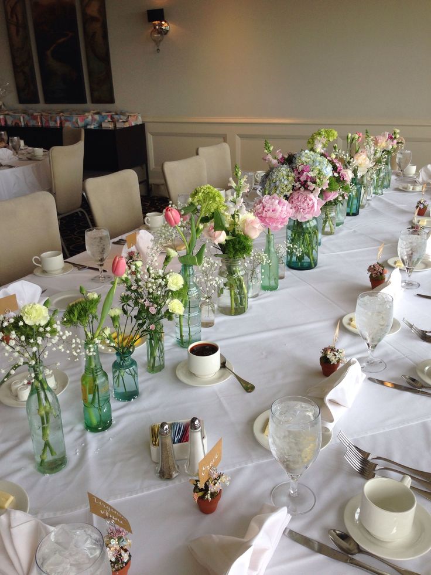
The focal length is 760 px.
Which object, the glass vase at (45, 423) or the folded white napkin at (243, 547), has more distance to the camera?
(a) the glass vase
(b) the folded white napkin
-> a
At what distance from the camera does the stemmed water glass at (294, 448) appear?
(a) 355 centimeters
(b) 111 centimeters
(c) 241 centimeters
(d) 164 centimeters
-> b
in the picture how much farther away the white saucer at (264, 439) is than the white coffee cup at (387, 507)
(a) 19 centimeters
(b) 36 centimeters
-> a
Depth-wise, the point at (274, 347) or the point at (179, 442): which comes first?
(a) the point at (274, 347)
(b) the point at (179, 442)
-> b
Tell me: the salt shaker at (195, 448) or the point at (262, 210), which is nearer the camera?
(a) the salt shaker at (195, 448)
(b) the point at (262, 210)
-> a
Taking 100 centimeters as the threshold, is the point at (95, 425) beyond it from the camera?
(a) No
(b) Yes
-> b
